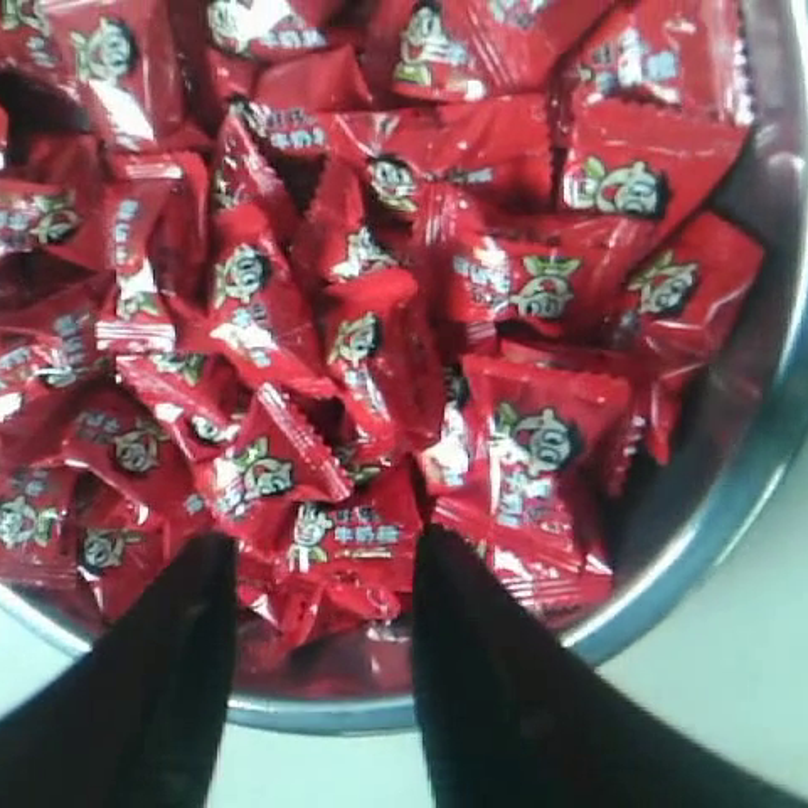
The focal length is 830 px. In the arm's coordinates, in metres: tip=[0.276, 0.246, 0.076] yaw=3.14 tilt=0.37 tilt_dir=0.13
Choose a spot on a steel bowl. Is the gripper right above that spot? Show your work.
Steel bowl: pixel (793, 189)
Going straight down, the gripper lands at: (421, 428)
Error right in the image ≈ 0.056 m
Error up in the image ≈ 0.052 m
Image right, in the arm's axes = (cos(yaw), sin(yaw)) = (cos(3.14), sin(3.14)) = (-1.000, 0.002)
Image up, in the arm's axes = (-sin(yaw), cos(yaw)) = (-0.002, -1.000)
Move = error right · image right + error up · image up = 0.056 · (-1.000, 0.002) + 0.052 · (-0.002, -1.000) = (-0.056, -0.052) m
New position = tip + move = (0.276, 0.246) + (-0.056, -0.052) = (0.220, 0.194) m
Length of the move = √((-0.056)² + (-0.052)²) = 0.076 m
Lined up (within 0.02 m)? 0.076 ≥ 0.02, so no
